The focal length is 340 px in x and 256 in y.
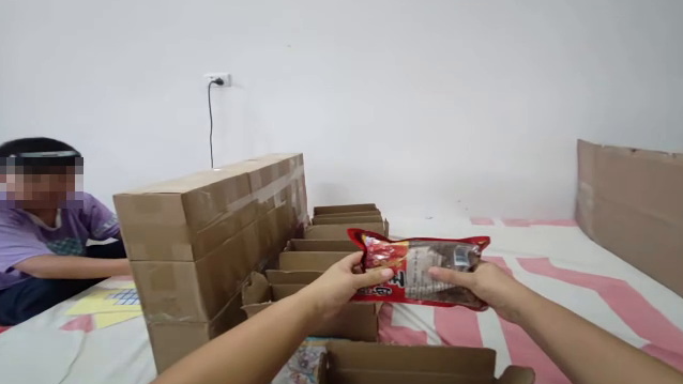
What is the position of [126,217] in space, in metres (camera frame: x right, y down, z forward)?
(-0.325, 0.050, 0.528)

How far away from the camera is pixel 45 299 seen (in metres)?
0.968

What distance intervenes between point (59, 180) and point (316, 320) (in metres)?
1.258

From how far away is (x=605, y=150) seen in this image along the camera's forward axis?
0.973 meters

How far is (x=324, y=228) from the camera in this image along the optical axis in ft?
2.999

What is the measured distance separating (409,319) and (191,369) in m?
0.544

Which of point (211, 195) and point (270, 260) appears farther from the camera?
point (270, 260)

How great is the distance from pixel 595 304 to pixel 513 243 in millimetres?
443

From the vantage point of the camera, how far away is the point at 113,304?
0.931m

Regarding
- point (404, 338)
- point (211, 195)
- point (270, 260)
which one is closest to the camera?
point (211, 195)

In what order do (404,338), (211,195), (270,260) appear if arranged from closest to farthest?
(211,195) < (404,338) < (270,260)

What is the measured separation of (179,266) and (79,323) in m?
0.548

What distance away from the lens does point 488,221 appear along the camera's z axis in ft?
4.668

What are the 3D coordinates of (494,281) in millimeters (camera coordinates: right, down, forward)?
(183, 140, 403)

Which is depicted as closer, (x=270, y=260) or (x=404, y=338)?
(x=404, y=338)

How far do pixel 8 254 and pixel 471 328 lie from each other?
1271 millimetres

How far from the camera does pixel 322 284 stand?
1.387 feet

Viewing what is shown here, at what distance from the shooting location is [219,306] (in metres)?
0.604

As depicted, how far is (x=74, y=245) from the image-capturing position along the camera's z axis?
131.1 cm

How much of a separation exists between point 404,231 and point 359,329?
2.530 ft

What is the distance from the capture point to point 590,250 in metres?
1.055

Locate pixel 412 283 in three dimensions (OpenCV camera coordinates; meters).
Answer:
(0.092, 0.154, 0.439)
